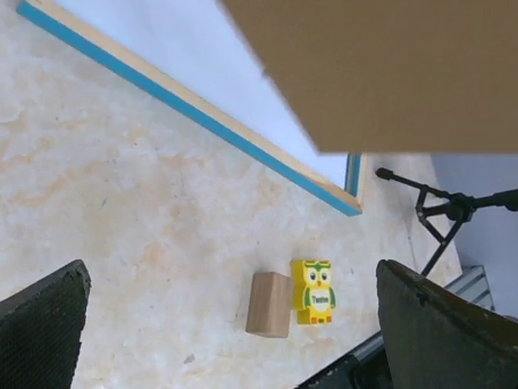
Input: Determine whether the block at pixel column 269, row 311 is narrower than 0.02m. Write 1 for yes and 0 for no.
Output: 0
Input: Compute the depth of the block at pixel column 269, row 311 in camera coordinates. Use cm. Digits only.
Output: 47.6
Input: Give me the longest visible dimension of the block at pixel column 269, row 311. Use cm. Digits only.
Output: 6.3
